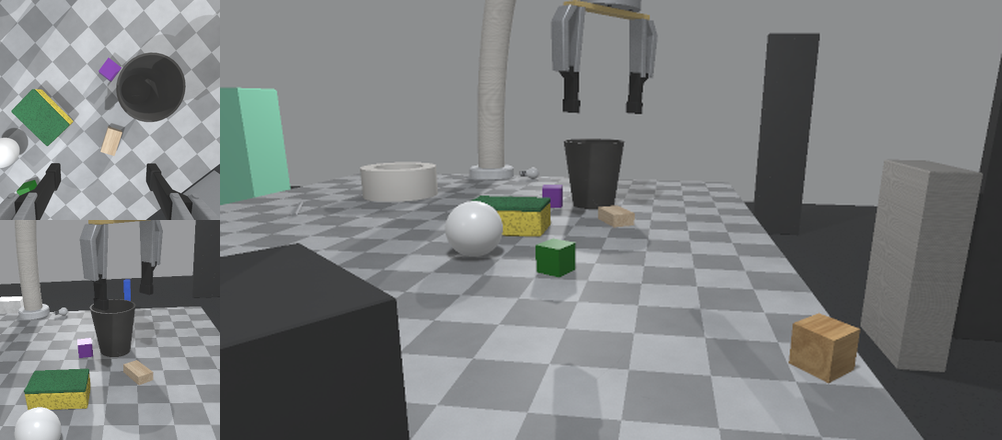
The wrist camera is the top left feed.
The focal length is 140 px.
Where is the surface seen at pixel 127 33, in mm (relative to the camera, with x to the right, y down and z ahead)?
(33, -147, 278)

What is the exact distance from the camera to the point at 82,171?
310 millimetres

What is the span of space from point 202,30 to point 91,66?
0.730 ft

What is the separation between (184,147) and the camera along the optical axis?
1.015 feet

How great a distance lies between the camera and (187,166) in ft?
1.03

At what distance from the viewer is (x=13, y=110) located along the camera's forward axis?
253 mm

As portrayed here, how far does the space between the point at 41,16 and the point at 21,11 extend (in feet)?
0.13

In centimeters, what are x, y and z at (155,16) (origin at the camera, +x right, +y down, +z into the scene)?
(8.5, -17.8, 27.6)

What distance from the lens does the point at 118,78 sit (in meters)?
0.19

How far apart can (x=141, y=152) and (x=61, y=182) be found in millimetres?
186

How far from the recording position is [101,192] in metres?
0.32

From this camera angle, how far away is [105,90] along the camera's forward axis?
0.29 m

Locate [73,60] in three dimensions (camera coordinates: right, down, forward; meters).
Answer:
(-0.073, -0.099, 0.281)

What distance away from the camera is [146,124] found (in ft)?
0.99

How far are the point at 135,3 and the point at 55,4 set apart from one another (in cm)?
15.2

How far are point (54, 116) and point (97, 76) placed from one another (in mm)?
113

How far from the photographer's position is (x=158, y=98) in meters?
0.25
